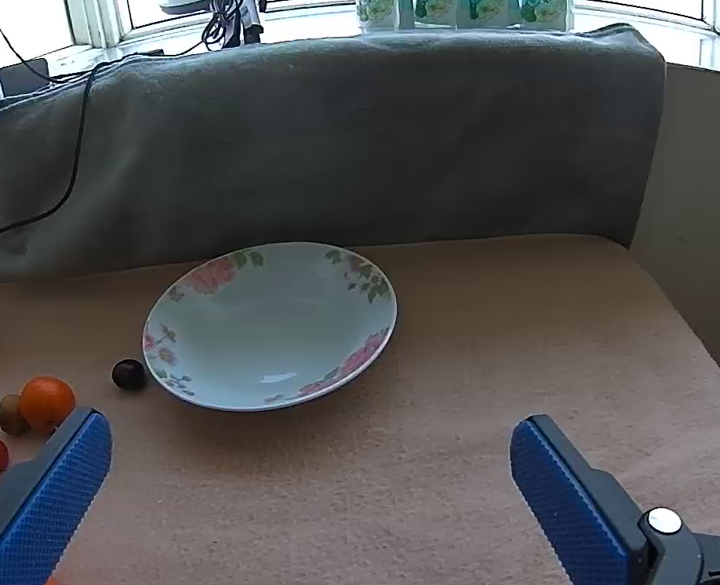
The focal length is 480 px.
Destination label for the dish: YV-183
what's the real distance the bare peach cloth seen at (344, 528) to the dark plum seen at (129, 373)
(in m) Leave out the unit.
0.188

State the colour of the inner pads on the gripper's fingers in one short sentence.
The inner pads on the gripper's fingers are blue.

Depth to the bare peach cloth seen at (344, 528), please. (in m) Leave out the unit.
0.228

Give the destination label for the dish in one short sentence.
The destination label for the dish is YV-183.

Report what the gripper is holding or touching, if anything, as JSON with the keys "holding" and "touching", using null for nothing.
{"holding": null, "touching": null}

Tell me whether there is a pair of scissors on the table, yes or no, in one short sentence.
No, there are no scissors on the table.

